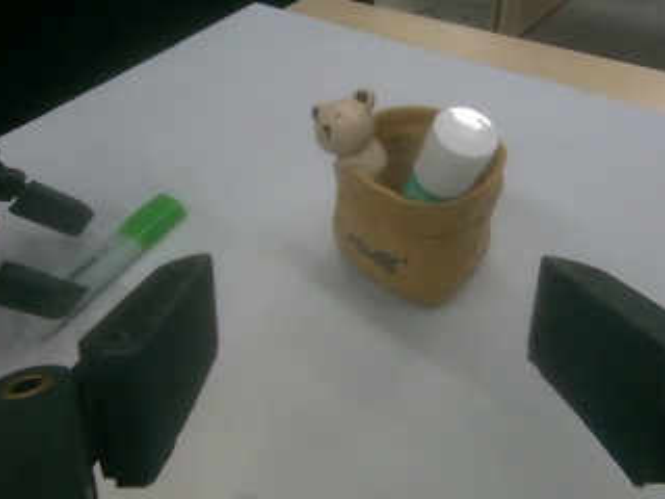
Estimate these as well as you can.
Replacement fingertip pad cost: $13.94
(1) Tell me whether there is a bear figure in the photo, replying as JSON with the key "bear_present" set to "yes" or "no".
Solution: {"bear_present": "yes"}
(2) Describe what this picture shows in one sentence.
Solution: A robot gripper's dark fingers frame a white tabletop holding a tan pot with a small bear figure on its rim and a white-capped tube inside, with a green-capped pen lying to the left.
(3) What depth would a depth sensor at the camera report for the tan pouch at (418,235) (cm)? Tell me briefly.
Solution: 20.2 centimetres or so.
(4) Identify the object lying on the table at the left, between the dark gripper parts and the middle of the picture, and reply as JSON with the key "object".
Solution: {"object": "green-capped highlighter or marker"}
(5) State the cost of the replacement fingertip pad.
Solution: $13.94
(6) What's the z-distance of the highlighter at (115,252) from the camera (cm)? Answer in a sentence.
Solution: It's 28.2 centimetres away.
